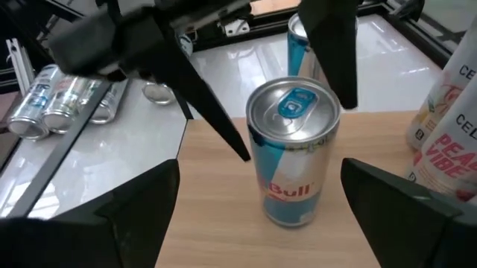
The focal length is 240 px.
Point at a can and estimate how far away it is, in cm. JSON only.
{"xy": [292, 152], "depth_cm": 12.8}
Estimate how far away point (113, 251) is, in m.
0.060
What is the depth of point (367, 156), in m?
0.255
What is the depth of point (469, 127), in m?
0.156
